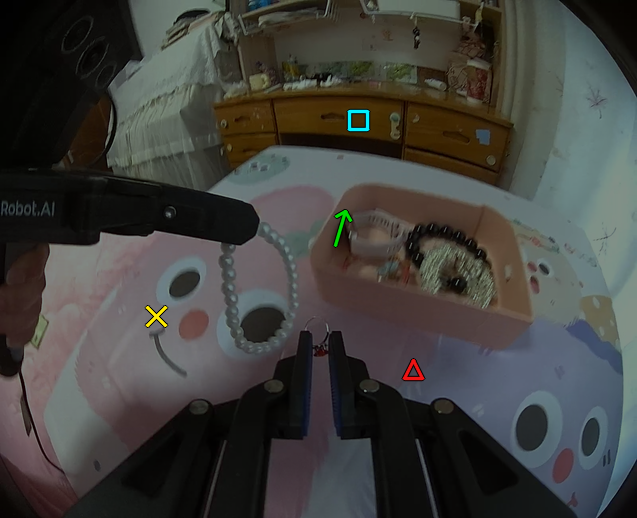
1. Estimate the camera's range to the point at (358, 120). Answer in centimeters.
~68.3 cm
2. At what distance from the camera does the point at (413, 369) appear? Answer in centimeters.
~16.0 cm
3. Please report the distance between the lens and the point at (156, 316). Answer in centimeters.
~21.0 cm
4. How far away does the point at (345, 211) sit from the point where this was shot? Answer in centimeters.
~23.3 cm
